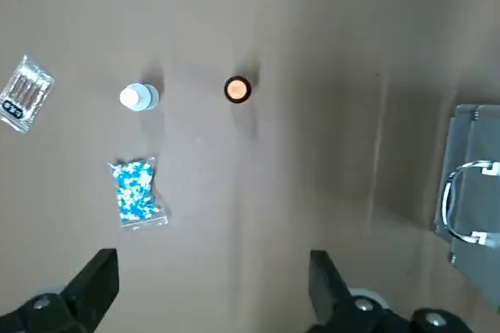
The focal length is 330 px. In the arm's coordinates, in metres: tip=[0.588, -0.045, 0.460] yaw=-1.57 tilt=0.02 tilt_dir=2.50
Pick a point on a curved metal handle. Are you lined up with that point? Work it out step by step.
Curved metal handle: pixel (487, 239)
Where the gripper would land: (235, 142)
Error right in the picture ≈ 0.331 m
Error up in the picture ≈ -0.104 m
Picture right, in the arm's axes = (cos(yaw), sin(yaw)) = (cos(-1.57), sin(-1.57)) = (0.001, -1.000)
Picture up, in the arm's axes = (-sin(yaw), cos(yaw)) = (1.000, 0.001)
Move = error right * picture right + error up * picture up = 0.331 * (0.001, -1.000) + (-0.104) * (1.000, 0.001) = (-0.104, -0.331) m
Target = tip + move = (0.588, -0.045) + (-0.104, -0.331) = (0.484, -0.376) m
Length of the move = sqrt((-0.104)^2 + (-0.331)^2) = 0.347 m
Lined up (within 0.02 m)? 0.347 >= 0.02, so no
